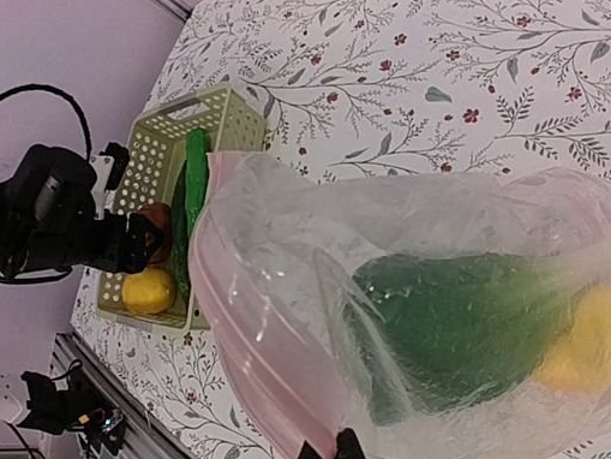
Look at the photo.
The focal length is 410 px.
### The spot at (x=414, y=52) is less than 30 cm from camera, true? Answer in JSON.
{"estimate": false}

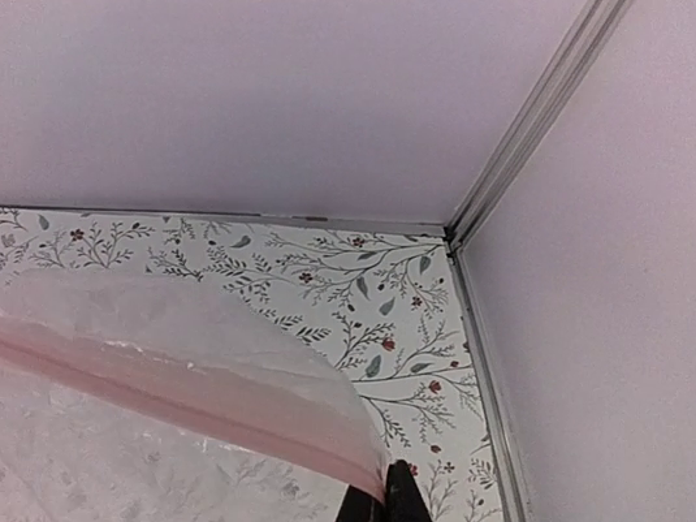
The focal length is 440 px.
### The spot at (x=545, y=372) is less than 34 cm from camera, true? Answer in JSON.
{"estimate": false}

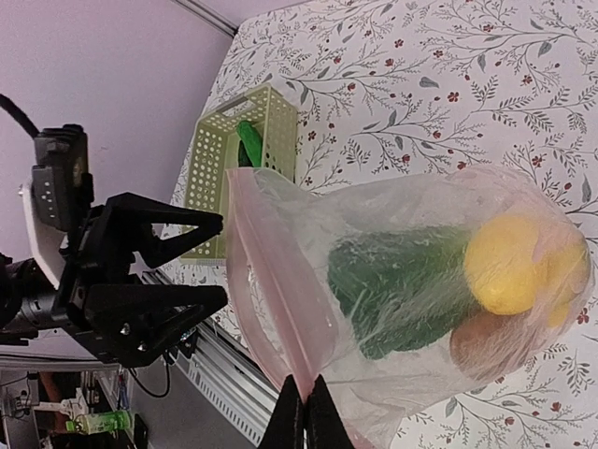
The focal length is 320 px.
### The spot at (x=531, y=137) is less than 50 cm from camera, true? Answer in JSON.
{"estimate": true}

